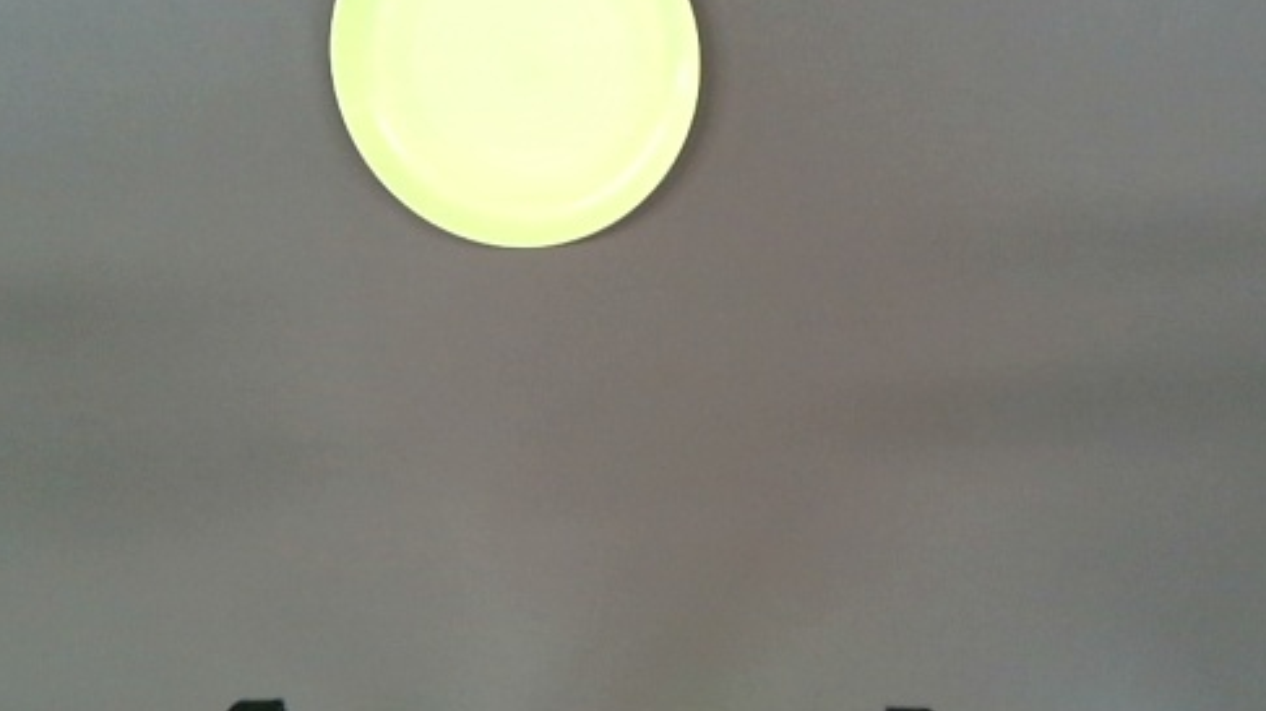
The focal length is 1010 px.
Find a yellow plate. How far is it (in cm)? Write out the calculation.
Position in the image: (514, 24)
Endpoints: (332, 55), (699, 55)
Span in the image = 699 - 332 = 367 px
Physical span ≈ 18.5 cm
Distance = focal length × physical span / span in the image = 1010 × 18.5 / 367 = 50.9 cm
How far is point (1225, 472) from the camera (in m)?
0.601
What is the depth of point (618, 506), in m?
0.609
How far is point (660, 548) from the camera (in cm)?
61.9
